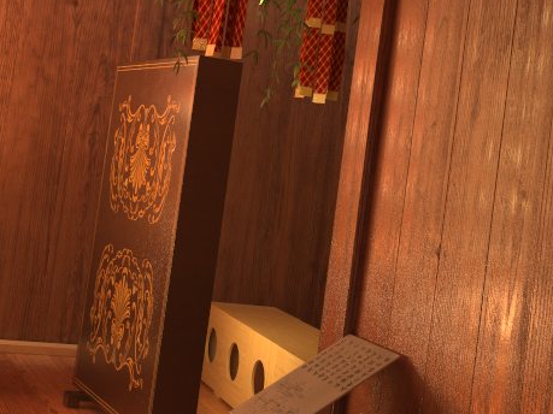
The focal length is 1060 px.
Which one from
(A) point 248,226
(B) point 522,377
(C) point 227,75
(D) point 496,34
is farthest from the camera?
(A) point 248,226

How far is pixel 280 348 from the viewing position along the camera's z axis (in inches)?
146

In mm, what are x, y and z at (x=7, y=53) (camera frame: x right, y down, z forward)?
(-1185, -675, 4623)

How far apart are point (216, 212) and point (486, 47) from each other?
131cm

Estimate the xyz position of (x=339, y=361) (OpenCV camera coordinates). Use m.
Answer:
(0.14, 0.35, 2.51)

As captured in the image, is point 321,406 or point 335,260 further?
point 335,260

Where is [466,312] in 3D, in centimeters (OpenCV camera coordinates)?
(38, 21, 220)

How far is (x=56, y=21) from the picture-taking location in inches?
185

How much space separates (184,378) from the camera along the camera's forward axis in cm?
331

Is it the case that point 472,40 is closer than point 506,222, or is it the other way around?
point 506,222

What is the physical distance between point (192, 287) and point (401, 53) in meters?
1.12

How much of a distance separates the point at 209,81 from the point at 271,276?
6.82 feet

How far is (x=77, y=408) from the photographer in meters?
3.85

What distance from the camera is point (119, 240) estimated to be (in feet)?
12.1

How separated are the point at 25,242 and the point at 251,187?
3.59 ft

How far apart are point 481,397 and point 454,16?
82 centimetres

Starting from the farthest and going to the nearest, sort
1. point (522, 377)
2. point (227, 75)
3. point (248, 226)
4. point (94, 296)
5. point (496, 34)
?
point (248, 226)
point (94, 296)
point (227, 75)
point (496, 34)
point (522, 377)

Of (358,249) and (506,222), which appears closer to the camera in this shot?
(506,222)

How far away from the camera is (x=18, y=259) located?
15.5 ft

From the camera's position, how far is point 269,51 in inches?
201

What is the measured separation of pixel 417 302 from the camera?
238 cm

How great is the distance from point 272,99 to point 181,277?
79.0 inches

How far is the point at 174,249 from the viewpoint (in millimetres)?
3258
